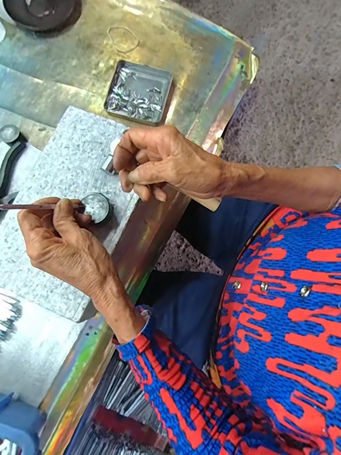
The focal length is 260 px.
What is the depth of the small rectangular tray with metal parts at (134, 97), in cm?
44.3
